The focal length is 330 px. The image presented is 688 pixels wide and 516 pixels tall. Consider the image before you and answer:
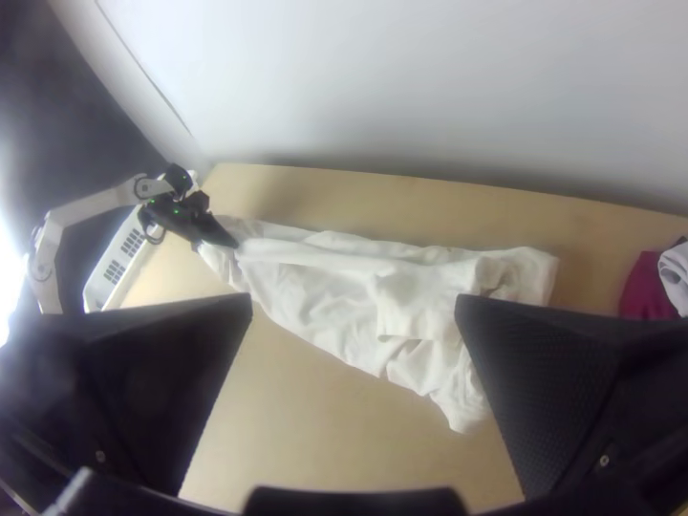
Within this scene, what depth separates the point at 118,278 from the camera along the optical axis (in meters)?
1.021

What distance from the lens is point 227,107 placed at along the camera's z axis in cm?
84.8

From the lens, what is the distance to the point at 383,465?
336 millimetres

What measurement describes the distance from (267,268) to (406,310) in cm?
26.5

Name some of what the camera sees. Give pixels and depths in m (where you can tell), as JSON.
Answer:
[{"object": "t-shirt", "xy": [326, 296], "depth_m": 0.482}, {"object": "maroon cloth", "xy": [648, 288]}]

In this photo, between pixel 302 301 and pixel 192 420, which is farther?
pixel 302 301

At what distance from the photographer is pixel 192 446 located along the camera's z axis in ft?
0.239

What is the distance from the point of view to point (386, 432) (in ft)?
1.177

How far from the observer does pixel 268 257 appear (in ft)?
1.796

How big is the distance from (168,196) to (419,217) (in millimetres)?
479

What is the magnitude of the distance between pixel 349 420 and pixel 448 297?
7.86 inches

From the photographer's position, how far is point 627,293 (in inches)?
10.83

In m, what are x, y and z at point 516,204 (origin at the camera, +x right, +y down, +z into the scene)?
(0.262, -0.077, 0.445)

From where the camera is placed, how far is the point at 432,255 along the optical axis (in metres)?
0.425

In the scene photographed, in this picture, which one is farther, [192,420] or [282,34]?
[282,34]

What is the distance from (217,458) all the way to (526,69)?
75.3 centimetres

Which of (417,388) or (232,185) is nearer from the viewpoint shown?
(417,388)

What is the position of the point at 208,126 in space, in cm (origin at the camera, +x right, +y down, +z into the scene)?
(-47.8, -44.5, 100.9)
